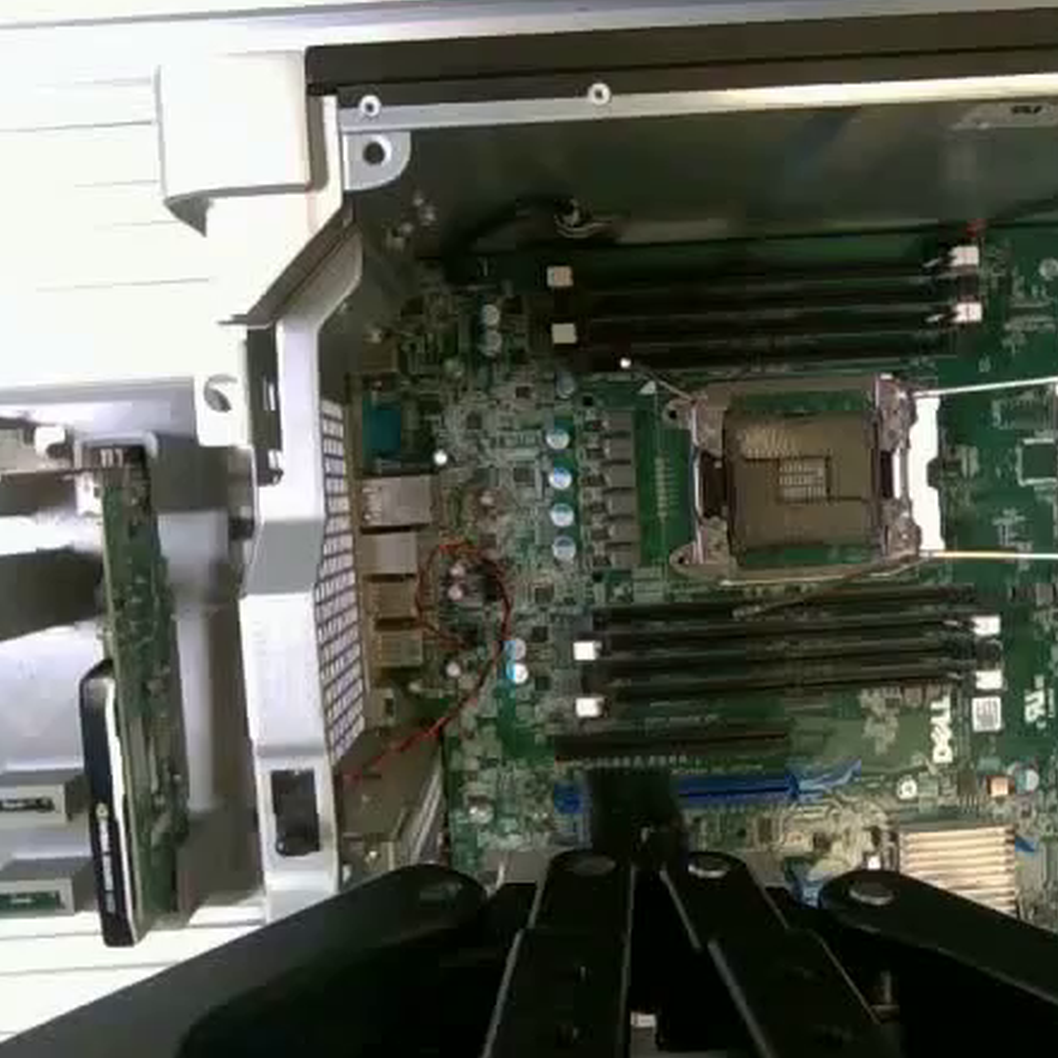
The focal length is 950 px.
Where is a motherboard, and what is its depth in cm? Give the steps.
Position in the image: (759, 519)
Endpoints: (751, 240), (773, 863)
Apparent size = √((773 - 751)² + (863 - 240)²) = 623 px
Actual size ≈ 23.9 cm
Distance = focal length · actual size / apparent size = 950 · 23.9 / 623 = 36.4 cm
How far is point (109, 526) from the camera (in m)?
0.296
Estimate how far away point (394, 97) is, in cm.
20.5
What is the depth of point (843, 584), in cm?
36.0
